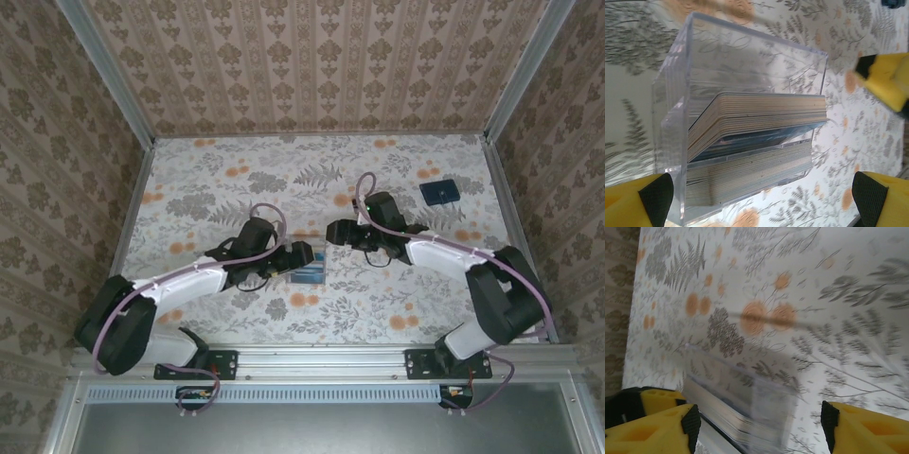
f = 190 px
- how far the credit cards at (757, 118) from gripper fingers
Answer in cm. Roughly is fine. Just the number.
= 3
